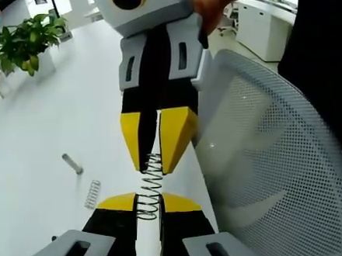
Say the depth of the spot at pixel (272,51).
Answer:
1.836m
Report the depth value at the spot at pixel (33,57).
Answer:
0.459m
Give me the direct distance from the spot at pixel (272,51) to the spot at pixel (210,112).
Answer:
2.320m
